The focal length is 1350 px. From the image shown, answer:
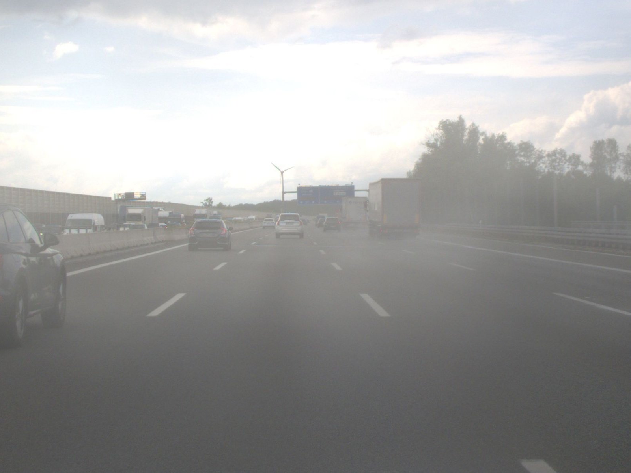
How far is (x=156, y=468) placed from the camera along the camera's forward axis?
26.5 feet

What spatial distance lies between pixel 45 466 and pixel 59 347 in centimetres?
722

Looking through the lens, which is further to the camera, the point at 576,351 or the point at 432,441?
the point at 576,351

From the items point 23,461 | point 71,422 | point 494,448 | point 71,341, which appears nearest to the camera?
point 23,461

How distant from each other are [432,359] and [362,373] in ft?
4.64

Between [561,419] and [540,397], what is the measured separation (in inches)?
49.4

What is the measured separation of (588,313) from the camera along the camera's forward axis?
2101cm

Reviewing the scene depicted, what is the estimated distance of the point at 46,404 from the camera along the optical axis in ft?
35.5

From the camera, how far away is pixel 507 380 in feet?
40.9

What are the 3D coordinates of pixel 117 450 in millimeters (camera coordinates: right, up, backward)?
(-1272, -1366, -8674)

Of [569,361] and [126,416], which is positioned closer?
[126,416]

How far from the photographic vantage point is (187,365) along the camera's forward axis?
13524mm

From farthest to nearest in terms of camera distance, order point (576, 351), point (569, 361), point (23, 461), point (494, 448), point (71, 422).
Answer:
point (576, 351), point (569, 361), point (71, 422), point (494, 448), point (23, 461)

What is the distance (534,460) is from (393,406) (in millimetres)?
2479

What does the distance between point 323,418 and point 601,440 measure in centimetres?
207

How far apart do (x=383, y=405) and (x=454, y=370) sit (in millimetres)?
2638

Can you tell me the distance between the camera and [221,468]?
324 inches

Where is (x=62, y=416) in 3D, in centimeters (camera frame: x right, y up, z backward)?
(-192, -136, -1025)

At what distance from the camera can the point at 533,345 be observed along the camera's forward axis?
1582 centimetres

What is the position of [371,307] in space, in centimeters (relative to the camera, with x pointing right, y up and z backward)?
(93, -116, -2225)

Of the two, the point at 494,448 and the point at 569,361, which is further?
the point at 569,361

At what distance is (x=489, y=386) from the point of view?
1198 cm

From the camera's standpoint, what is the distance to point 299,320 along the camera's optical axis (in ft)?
62.9
